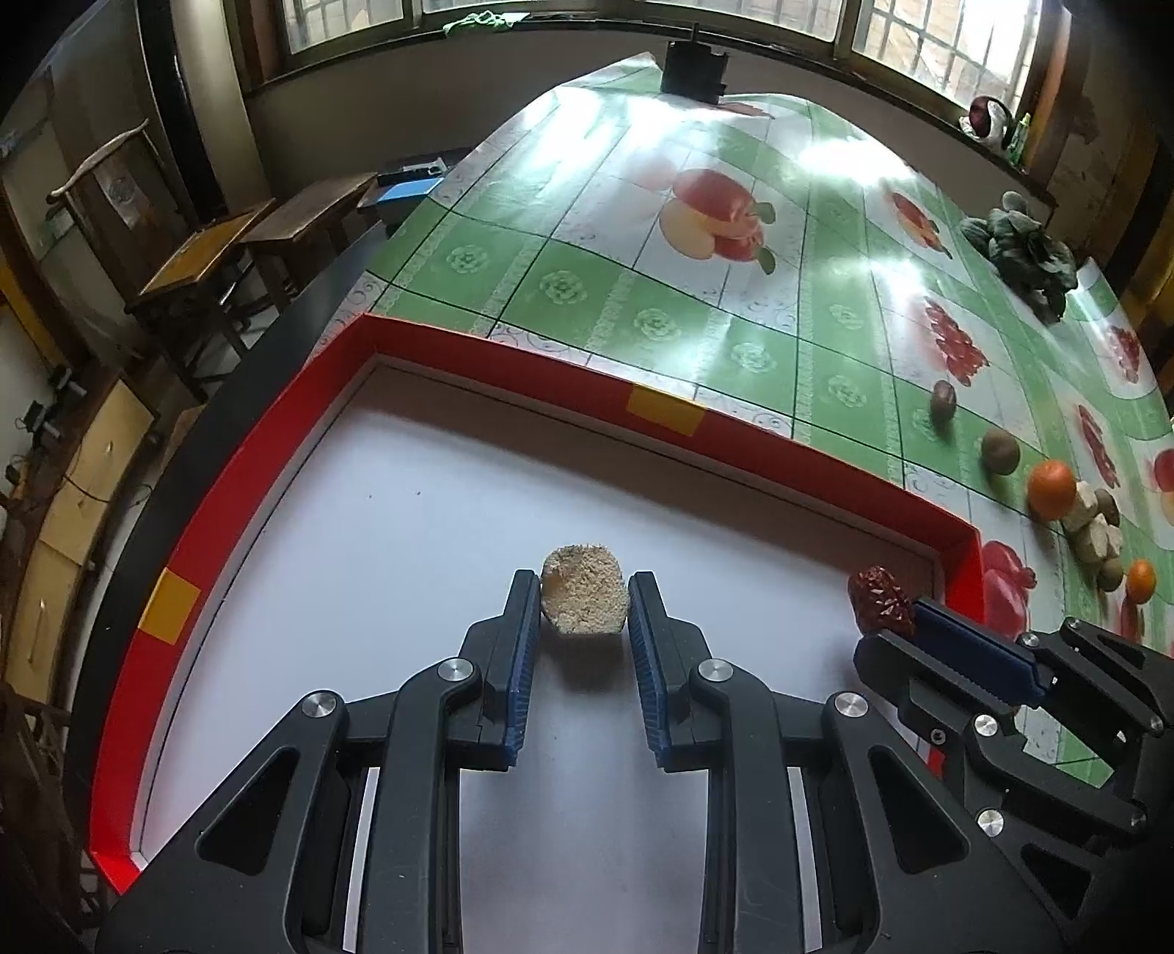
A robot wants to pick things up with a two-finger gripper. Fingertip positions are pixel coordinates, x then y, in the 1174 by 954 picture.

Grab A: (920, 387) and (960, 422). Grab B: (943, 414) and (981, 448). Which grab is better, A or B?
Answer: A

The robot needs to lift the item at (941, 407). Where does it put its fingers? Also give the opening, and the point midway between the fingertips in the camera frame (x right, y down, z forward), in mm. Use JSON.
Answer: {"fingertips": [[914, 385], [965, 425]], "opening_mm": 39, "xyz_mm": [197, -41, 188]}

